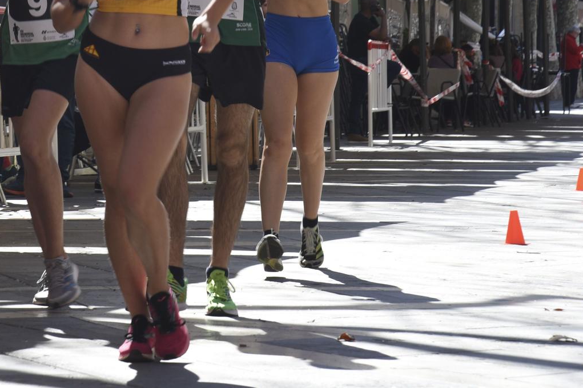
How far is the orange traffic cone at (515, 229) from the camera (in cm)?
1793.7
